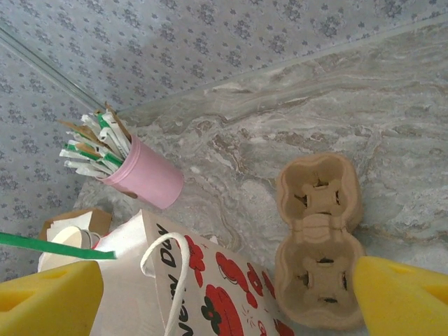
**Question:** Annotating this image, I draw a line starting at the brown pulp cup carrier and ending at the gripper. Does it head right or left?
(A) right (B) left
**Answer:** B

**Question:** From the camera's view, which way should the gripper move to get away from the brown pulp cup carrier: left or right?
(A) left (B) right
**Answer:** A

